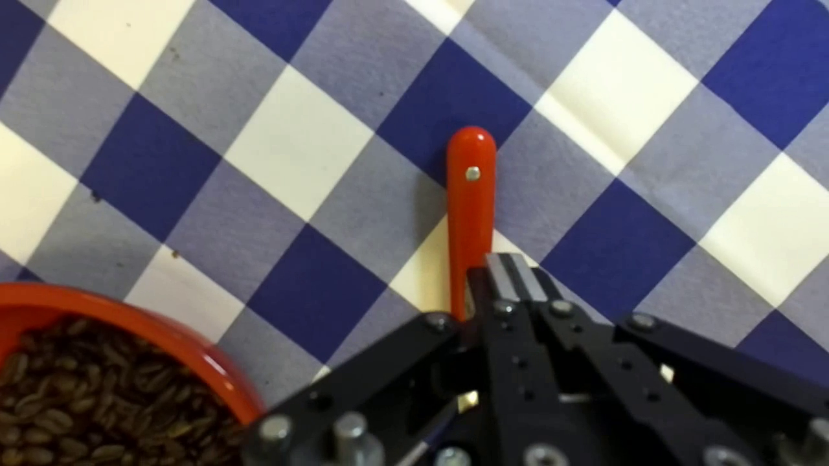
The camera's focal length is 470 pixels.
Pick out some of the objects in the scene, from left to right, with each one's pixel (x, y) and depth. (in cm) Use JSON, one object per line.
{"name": "brown coffee bean", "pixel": [34, 435], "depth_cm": 18.1}
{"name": "brown coffee bean", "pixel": [65, 382], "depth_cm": 17.5}
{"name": "brown coffee bean", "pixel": [66, 362], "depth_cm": 17.5}
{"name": "brown coffee bean", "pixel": [79, 326], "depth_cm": 17.2}
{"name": "brown coffee bean", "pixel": [81, 406], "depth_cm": 18.3}
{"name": "brown coffee bean", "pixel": [93, 371], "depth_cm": 17.6}
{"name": "red bowl", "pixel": [153, 332], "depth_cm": 13.9}
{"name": "brown coffee bean", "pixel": [164, 377], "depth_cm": 17.5}
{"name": "brown coffee bean", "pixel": [179, 428], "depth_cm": 18.0}

